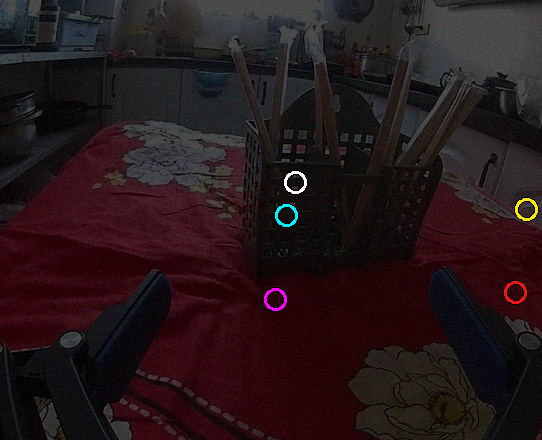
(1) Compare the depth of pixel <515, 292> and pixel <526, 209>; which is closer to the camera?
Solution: Pixel <515, 292>
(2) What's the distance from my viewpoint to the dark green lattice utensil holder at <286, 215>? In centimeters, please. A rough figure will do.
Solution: 25 cm
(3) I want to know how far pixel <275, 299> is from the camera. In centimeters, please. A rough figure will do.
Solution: 25 cm
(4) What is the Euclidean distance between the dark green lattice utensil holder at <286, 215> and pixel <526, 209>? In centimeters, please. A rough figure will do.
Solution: 57 cm
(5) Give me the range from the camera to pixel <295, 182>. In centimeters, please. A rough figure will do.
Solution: 24 cm
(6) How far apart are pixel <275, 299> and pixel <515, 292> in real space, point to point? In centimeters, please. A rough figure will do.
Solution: 25 cm
